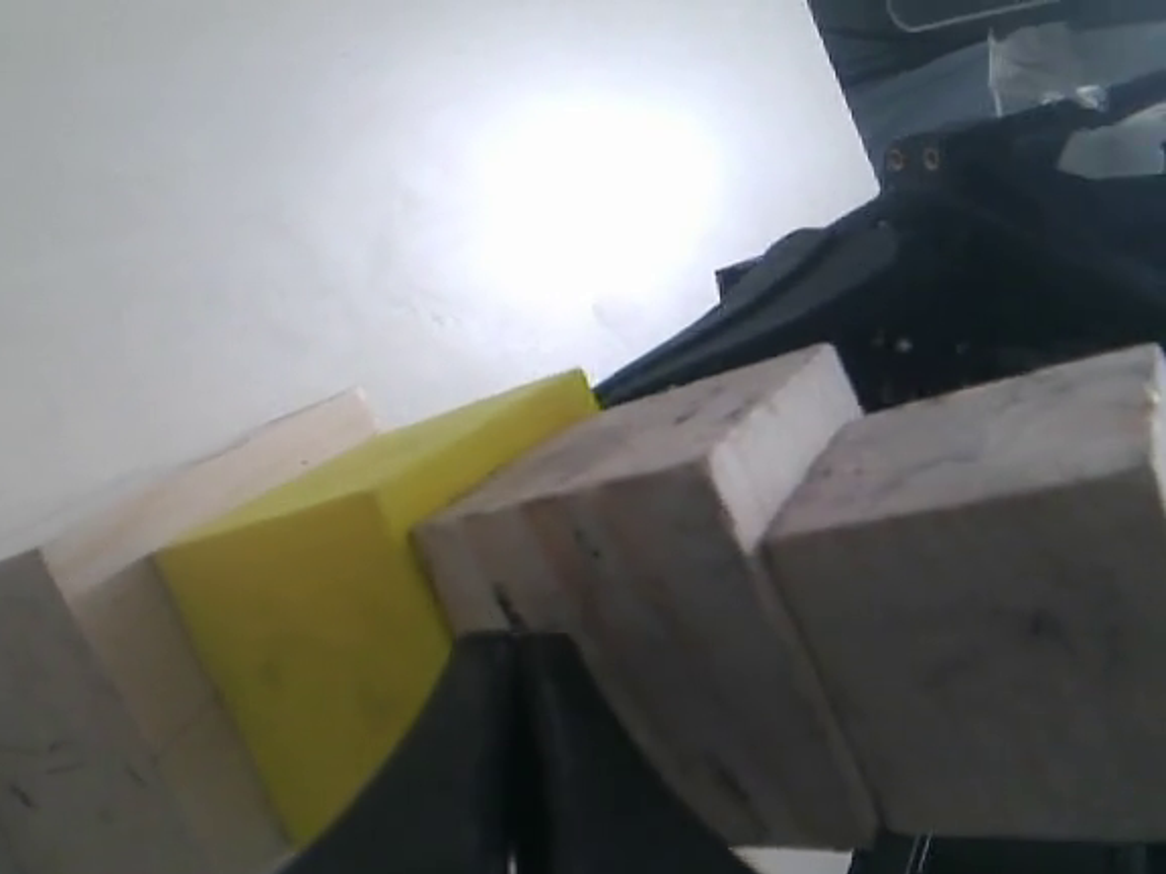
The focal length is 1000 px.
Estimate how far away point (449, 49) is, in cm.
40.5
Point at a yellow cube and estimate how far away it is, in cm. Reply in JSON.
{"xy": [303, 593], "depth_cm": 15.8}
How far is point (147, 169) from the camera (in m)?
0.28
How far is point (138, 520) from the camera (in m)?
0.18
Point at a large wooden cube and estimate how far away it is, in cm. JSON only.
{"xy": [970, 546], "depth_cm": 10.0}
